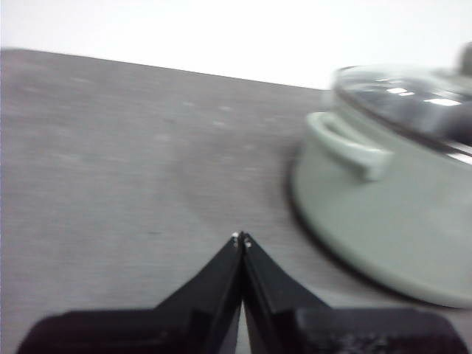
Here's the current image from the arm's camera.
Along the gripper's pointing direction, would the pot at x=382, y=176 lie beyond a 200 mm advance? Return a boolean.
false
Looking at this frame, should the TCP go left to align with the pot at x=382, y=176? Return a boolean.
false
